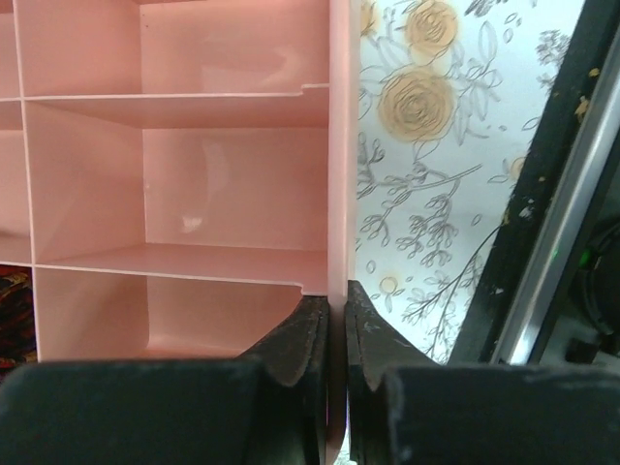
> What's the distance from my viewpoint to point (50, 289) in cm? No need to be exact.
~16 cm
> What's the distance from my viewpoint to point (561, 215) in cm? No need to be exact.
~21 cm
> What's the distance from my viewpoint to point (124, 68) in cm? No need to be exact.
~19 cm
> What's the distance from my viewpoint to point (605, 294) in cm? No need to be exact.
~18 cm
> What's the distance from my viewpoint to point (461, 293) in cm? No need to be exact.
~22 cm
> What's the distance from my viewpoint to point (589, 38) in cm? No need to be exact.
~21 cm
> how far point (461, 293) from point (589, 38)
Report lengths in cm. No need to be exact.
~15 cm
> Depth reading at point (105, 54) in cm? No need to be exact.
~19 cm
